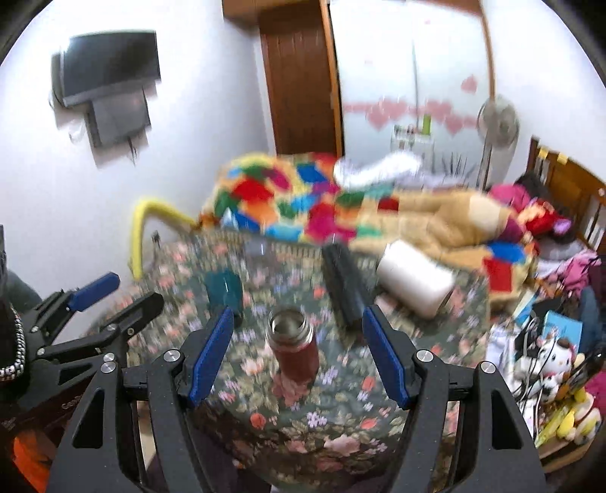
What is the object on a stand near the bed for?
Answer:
It is a fan, normally used to move air and cool a room.
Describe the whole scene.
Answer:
Black grippers with blue pads are over a table covered in a flowered cloth, with several bottles and other containers on it. Behind it is a bed heaped with bright bedding, and clothes and soft toys are piled on the right. Two dark screens are mounted on the white wall to the left.
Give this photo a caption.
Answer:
Blue-tipped grippers reach towards a cloth-covered table in a cluttered bedroom.
Depth-wise, which is further back, the colourful quilt at (303, 197) or the red flask at (294, 349)?
Answer:
colourful quilt
What depth would a depth sensor at the camera report for the yellow rail at (140, 228) in millimeters? A rough figure will do. Digits only.
Answer:
1149
distance camera the teal cup at (224, 291)
Use millimeters. A rough figure will do. Digits only.
Answer:
392
How far from the yellow rail at (140, 228) is the black flask at (343, 284) in millimeters? A rough figure will do. Digits only.
Answer:
1267
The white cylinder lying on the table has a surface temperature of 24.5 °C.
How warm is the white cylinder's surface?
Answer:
The white cylinder's surface is at 24.5 °C.
